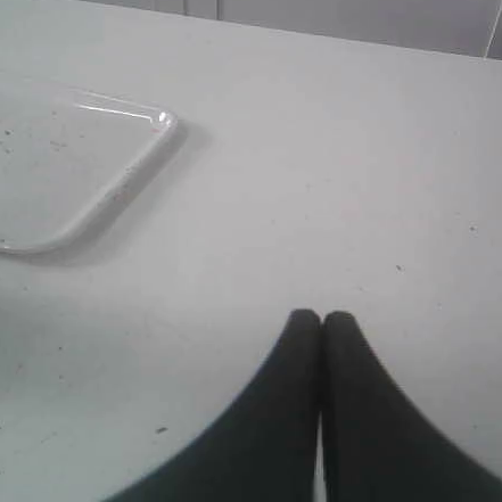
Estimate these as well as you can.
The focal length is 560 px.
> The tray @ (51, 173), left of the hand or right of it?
The tray @ (51, 173)? left.
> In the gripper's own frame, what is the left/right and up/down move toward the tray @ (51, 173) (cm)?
Shift 19.0 centimeters left and 5.0 centimeters down.
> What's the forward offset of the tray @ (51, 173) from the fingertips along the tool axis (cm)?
The tray @ (51, 173): 28.9 centimeters.
